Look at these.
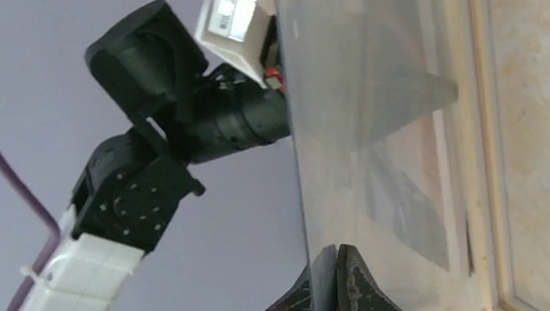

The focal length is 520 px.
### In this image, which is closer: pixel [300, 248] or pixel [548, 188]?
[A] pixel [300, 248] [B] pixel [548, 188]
[B]

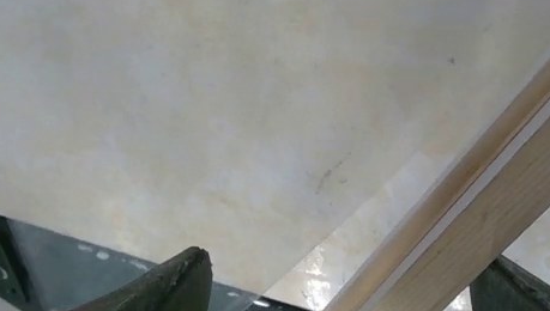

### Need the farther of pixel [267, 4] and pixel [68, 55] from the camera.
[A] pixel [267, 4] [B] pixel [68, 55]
[B]

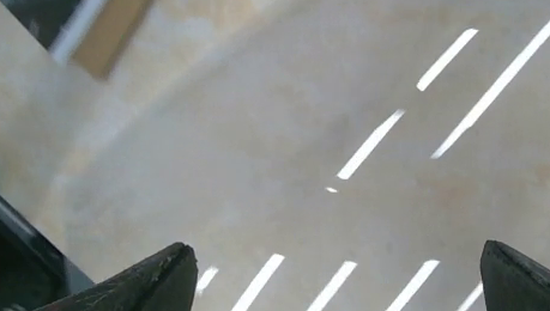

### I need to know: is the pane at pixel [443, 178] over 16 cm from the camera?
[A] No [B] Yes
[B]

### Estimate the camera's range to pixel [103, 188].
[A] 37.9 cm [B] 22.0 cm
[A]

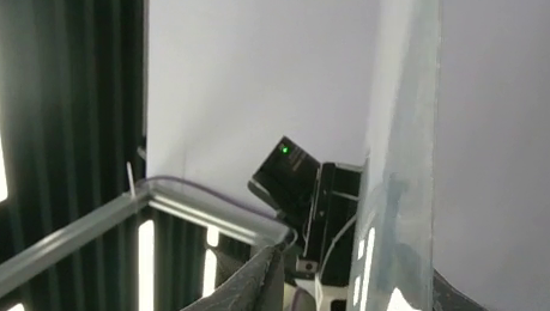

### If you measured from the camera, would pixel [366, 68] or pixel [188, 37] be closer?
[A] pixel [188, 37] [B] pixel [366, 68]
[B]

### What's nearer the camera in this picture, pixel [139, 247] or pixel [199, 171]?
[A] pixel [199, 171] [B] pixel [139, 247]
[A]

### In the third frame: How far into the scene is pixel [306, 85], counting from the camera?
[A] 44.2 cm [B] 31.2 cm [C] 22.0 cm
[B]

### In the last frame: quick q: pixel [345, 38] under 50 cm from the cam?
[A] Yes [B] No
[B]

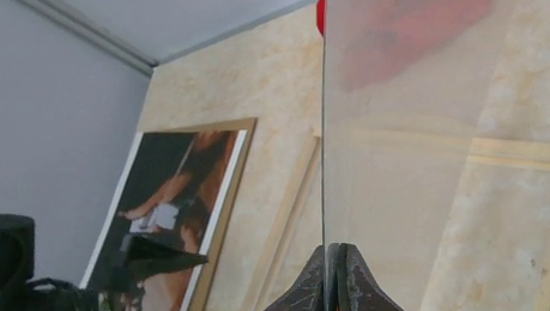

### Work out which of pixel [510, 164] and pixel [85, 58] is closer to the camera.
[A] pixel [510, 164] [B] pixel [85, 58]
[A]

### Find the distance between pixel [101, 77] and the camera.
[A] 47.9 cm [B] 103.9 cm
[B]

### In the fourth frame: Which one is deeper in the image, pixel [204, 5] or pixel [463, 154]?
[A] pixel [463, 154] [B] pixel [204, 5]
[B]

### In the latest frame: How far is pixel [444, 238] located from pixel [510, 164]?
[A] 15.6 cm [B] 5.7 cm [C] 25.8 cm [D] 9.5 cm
[D]

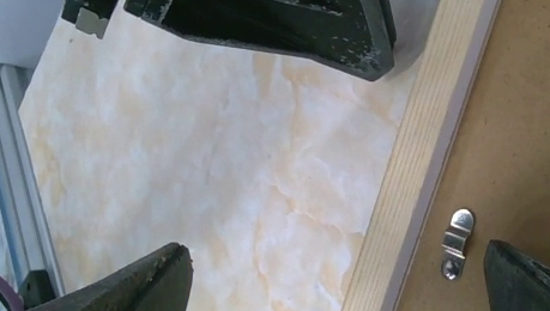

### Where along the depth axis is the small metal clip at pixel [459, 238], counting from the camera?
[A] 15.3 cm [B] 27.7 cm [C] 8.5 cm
[A]

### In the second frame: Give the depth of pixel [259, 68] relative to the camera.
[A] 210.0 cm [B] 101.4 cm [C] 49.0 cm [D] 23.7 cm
[D]

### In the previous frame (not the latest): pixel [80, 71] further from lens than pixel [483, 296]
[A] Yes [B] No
[A]

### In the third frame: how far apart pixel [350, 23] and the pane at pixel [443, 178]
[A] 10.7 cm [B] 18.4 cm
[A]

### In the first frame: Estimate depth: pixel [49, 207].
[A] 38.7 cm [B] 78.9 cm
[B]

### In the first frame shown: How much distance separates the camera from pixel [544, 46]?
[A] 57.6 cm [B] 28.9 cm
[B]

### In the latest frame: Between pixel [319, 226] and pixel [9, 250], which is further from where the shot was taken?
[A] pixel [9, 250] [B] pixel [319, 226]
[A]

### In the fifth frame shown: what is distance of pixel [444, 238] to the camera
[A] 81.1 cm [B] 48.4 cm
[B]

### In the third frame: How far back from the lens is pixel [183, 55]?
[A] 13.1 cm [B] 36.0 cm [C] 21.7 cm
[B]

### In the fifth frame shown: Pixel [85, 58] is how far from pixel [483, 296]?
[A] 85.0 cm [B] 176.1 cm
[A]

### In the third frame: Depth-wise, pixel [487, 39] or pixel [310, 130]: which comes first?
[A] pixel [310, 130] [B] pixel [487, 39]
[B]

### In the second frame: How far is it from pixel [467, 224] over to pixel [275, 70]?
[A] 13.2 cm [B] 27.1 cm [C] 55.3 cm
[A]

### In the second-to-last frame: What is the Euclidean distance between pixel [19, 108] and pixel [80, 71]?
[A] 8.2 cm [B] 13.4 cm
[B]

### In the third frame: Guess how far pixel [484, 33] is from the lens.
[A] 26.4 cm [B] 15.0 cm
[A]

